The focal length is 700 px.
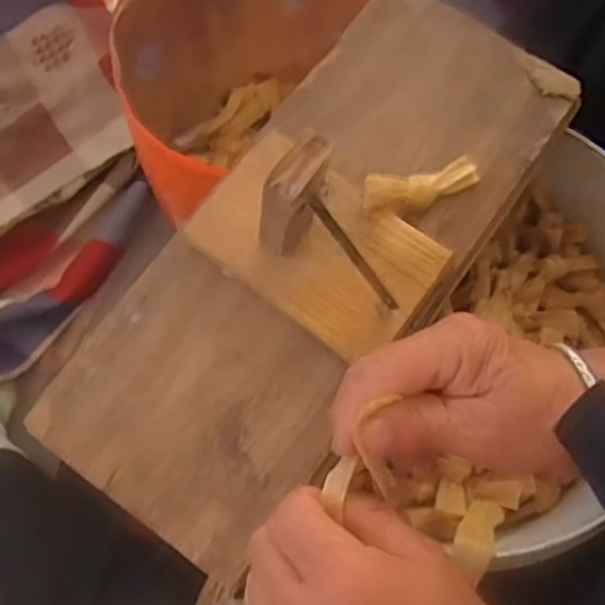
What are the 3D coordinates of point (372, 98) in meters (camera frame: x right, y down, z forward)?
(0.046, -0.135, 0.465)

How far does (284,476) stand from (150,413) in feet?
0.287

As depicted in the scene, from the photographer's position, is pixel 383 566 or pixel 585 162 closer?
pixel 383 566

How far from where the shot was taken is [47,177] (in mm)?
736

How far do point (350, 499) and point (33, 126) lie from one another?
56.2 cm

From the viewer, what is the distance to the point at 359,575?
0.268 meters

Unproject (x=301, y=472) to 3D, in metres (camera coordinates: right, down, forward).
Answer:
(0.000, 0.097, 0.404)

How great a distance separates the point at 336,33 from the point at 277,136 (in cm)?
27.4

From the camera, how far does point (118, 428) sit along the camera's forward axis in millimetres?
414

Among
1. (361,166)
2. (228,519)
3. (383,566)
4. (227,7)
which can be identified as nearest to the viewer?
(383,566)

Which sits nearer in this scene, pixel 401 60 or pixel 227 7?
pixel 401 60

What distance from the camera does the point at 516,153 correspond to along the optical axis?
45.4 centimetres

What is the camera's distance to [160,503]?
0.401 meters

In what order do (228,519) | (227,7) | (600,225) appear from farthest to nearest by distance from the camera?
(227,7) → (600,225) → (228,519)

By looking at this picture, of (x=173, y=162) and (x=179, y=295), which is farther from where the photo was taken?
(x=173, y=162)

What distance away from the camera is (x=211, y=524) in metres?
0.396

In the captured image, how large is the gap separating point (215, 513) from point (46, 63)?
1.715ft

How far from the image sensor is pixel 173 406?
1.372 feet

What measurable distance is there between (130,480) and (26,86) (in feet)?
1.550

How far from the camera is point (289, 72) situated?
77.3 cm

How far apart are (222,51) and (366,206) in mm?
370

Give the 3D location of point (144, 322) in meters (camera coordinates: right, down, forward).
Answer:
(-0.097, 0.012, 0.432)

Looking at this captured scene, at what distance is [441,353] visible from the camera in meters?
0.301
